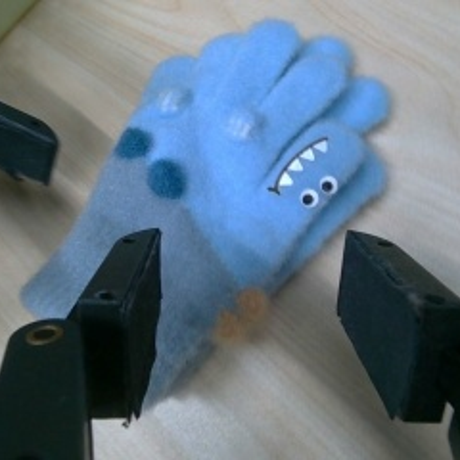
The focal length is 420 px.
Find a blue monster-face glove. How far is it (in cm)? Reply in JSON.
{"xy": [305, 112], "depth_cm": 14.4}
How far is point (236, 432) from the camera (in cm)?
13.0
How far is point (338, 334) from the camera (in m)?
0.129
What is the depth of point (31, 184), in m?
0.186
